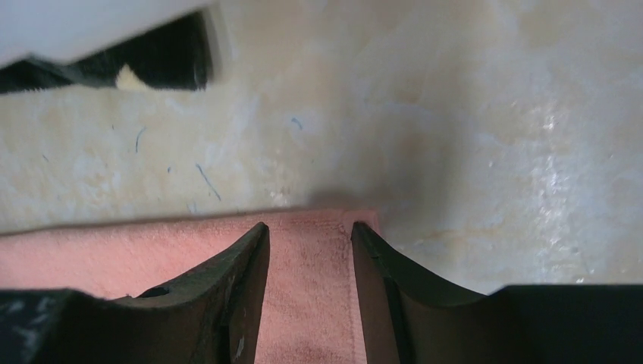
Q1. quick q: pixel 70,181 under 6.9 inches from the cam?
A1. Nope

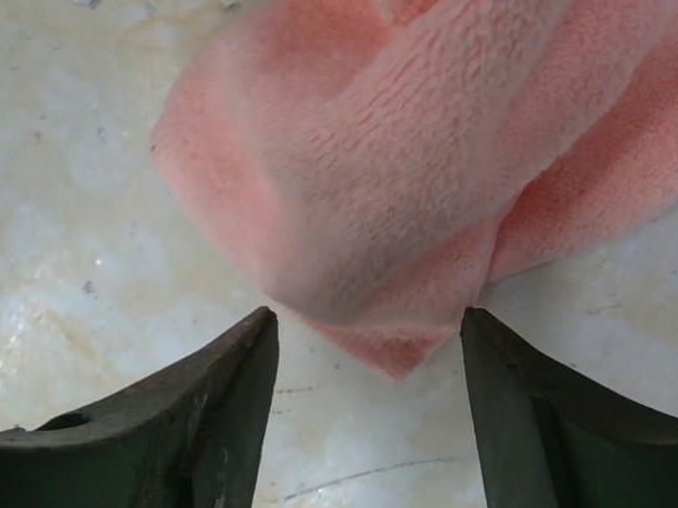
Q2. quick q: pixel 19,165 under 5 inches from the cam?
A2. Nope

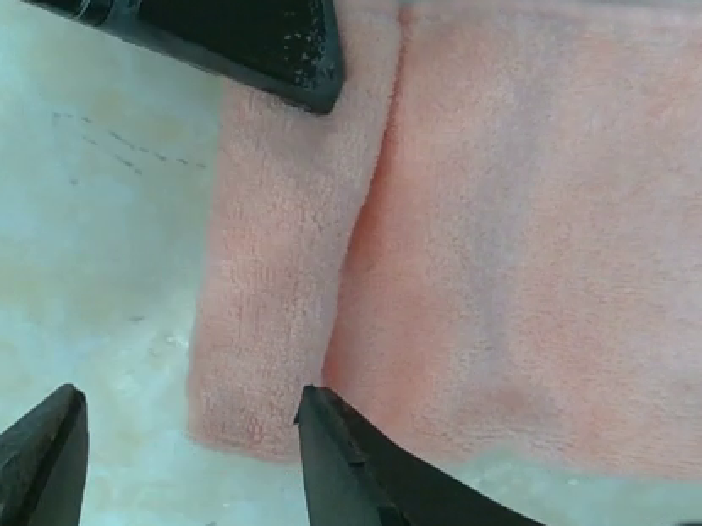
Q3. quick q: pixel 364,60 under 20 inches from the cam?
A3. Yep

